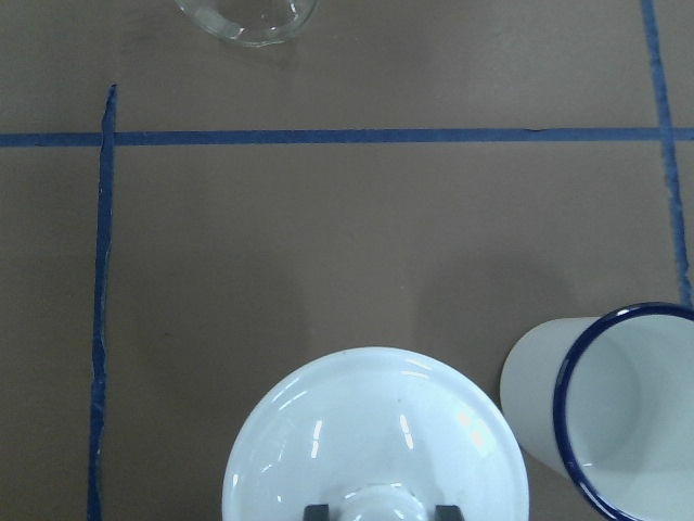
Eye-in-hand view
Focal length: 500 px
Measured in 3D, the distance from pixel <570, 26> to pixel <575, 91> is 5.1 cm.
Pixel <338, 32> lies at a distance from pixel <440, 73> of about 7.9 cm.
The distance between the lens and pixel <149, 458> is 32.4 cm.
